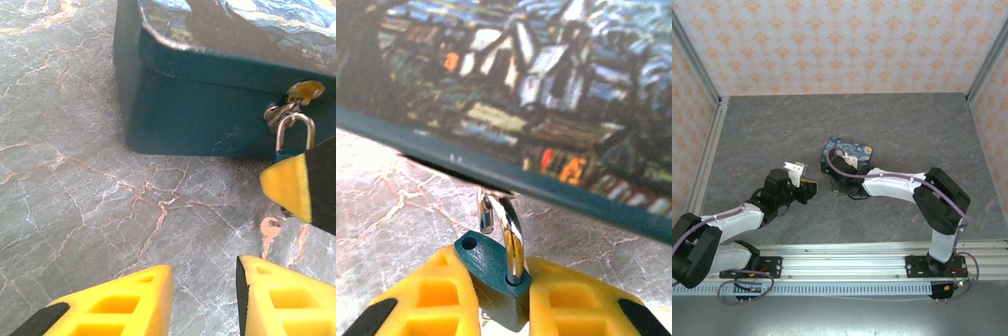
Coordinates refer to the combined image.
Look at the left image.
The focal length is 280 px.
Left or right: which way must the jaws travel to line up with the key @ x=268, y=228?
right
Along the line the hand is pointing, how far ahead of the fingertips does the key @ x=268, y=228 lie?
about 88 mm
